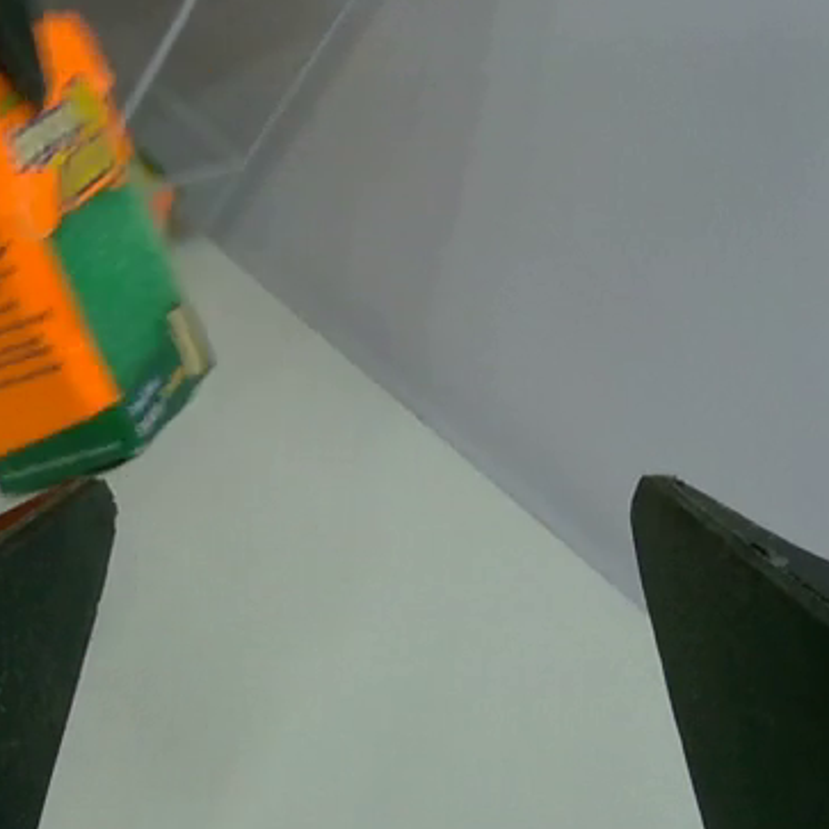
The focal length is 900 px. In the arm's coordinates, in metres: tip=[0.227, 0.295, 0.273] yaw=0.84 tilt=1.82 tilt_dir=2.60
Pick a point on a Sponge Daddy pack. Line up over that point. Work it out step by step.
Sponge Daddy pack: pixel (3, 218)
Where the gripper would land: below the picture
Offset right in the picture ~ -0.080 m
Offset up in the picture ~ 0.088 m
Picture right, in the arm's axes = (cos(yaw), sin(yaw)) = (cos(0.84), sin(0.84)) = (0.667, 0.745)
Picture up, in the arm's axes = (-sin(yaw), cos(yaw)) = (-0.745, 0.667)
Move = offset right * picture right + offset up * picture up = -0.080 * (0.667, 0.745) + 0.088 * (-0.745, 0.667) = (-0.119, -0.001) m
Goal = tip + move = (0.227, 0.295) + (-0.119, -0.001) = (0.108, 0.294) m
Length of the move = sqrt((-0.119)**2 + (-0.001)**2) = 0.119 m
Already lined up (within 0.02 m)? 0.119 >= 0.02, so no
